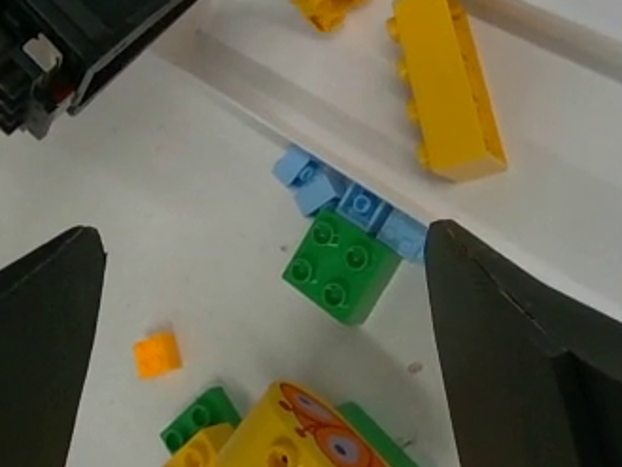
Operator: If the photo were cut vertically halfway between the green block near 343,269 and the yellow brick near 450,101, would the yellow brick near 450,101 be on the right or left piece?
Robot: Right.
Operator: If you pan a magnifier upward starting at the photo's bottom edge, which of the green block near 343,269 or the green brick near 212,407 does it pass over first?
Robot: The green brick.
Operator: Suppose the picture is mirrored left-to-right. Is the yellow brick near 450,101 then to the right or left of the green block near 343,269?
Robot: Left.
